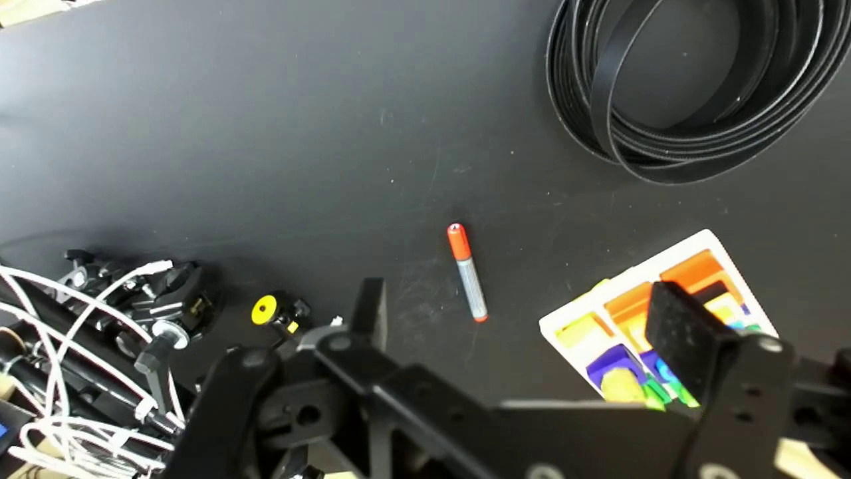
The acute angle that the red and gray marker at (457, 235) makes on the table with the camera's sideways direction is 74 deg.
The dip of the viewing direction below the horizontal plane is 57 deg.
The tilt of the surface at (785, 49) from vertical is 4 deg.
